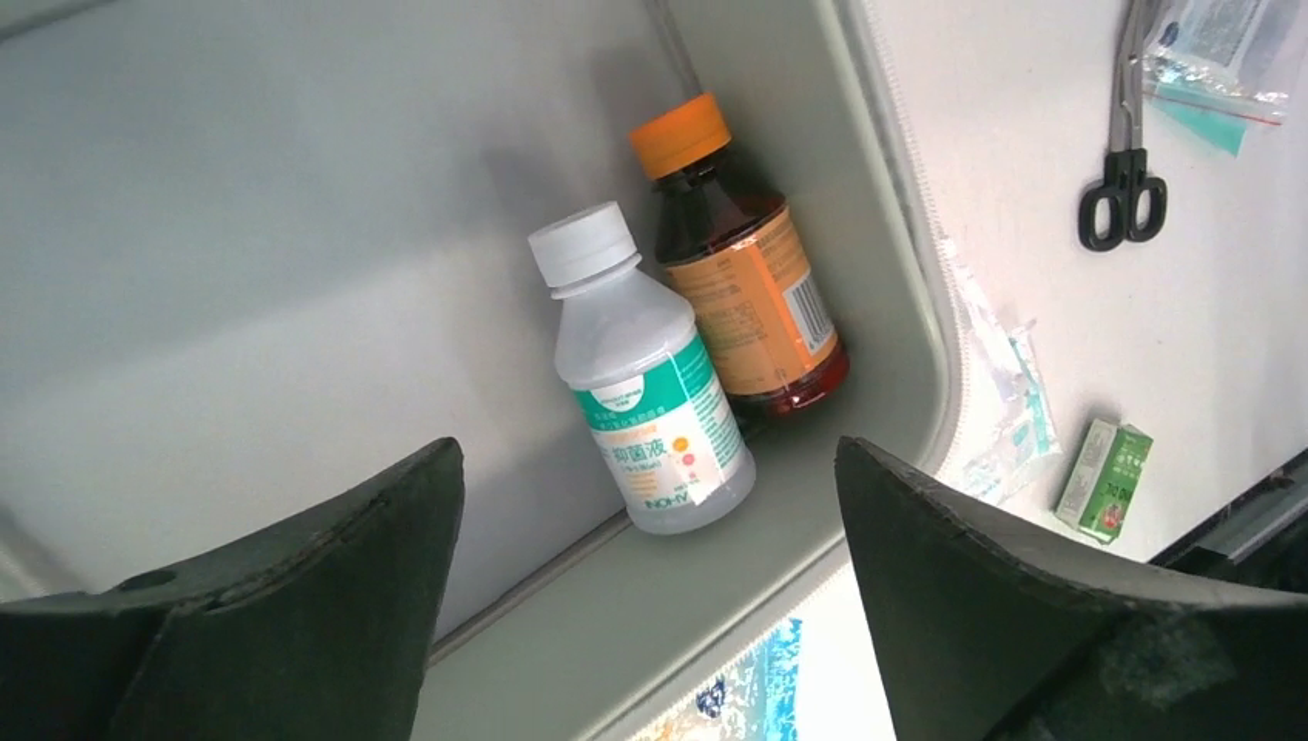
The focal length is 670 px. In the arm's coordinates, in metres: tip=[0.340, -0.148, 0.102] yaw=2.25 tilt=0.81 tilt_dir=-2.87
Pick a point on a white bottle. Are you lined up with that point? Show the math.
White bottle: pixel (633, 366)
Going straight down, the gripper lands at: (580, 408)
Gap right in the image: about 0.012 m
Gap up in the image: about 0.013 m
Image right, in the arm's axes = (cos(yaw), sin(yaw)) = (cos(2.25), sin(2.25)) = (-0.628, 0.778)
Image up, in the arm's axes = (-sin(yaw), cos(yaw)) = (-0.778, -0.628)
Move = gap right * image right + gap up * image up = 0.012 * (-0.628, 0.778) + 0.013 * (-0.778, -0.628) = (-0.018, 0.001) m
Goal = tip + move = (0.340, -0.148) + (-0.018, 0.001) = (0.322, -0.147) m
Distance to move = sqrt((-0.018)^2 + 0.001^2) = 0.018 m
Lined up (within 0.02 m)? 0.018 < 0.02, so yes
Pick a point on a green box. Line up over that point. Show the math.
Green box: pixel (1097, 493)
Going straight down, the gripper lands at: (580, 408)
Gap right in the image: about 0.286 m
Gap up in the image: about -0.074 m
Image right, in the arm's axes = (cos(yaw), sin(yaw)) = (cos(2.25), sin(2.25)) = (-0.628, 0.778)
Image up, in the arm's axes = (-sin(yaw), cos(yaw)) = (-0.778, -0.628)
Move = gap right * image right + gap up * image up = 0.286 * (-0.628, 0.778) + (-0.074) * (-0.778, -0.628) = (-0.122, 0.269) m
Goal = tip + move = (0.340, -0.148) + (-0.122, 0.269) = (0.218, 0.121) m
Distance to move = sqrt((-0.122)^2 + 0.269^2) = 0.295 m
Lined up to begin with (within 0.02 m)? 0.295 >= 0.02, so no
